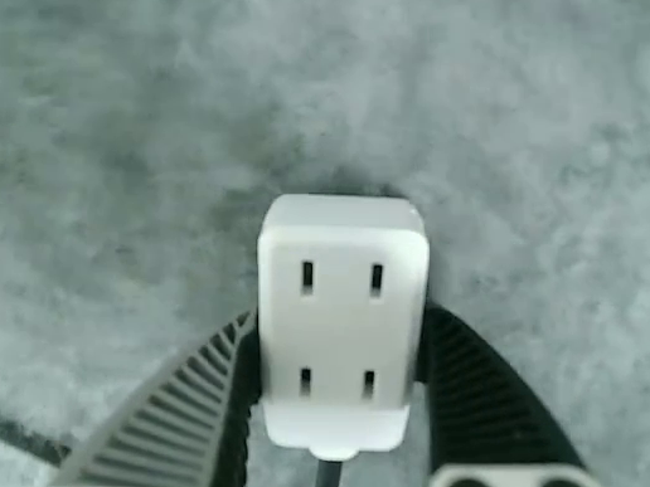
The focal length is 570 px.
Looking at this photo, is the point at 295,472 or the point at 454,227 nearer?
the point at 454,227

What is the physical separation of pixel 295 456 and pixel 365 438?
37 millimetres

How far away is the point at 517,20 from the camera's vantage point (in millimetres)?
102

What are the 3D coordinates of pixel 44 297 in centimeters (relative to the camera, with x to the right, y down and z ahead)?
(-6.4, 1.2, 13.3)

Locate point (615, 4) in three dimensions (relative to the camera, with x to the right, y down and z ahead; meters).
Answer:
(0.052, -0.043, 0.099)

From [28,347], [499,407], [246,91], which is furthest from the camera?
[28,347]

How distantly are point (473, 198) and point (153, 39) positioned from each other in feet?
0.231

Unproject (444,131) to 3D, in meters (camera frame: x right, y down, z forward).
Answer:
(0.024, -0.022, 0.111)

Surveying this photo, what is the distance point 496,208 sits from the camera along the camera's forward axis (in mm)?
116

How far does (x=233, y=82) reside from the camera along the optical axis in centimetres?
11.1

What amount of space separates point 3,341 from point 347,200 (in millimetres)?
91

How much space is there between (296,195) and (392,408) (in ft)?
0.150

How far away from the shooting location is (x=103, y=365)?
13.9 centimetres

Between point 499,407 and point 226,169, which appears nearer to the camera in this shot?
point 499,407

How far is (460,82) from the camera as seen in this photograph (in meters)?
0.107

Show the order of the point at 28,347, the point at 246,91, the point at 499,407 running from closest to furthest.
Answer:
the point at 499,407 < the point at 246,91 < the point at 28,347

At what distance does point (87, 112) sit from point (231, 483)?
0.077 metres

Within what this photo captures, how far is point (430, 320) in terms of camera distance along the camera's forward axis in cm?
11.5

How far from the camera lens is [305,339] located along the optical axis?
10.6cm

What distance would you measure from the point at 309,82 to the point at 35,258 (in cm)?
7.3

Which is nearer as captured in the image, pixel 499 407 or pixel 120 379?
pixel 499 407

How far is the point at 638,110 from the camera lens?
10.6cm

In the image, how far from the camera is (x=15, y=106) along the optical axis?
0.383 feet
